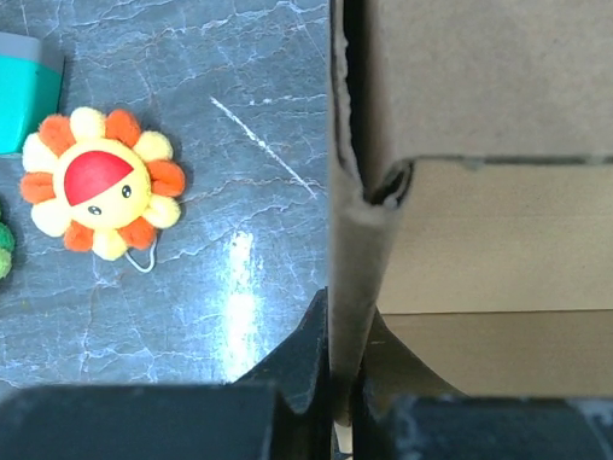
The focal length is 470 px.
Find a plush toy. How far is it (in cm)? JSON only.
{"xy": [100, 184], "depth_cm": 20.1}
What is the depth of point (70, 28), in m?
0.219
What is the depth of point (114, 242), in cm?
21.1
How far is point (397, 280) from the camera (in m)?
0.199
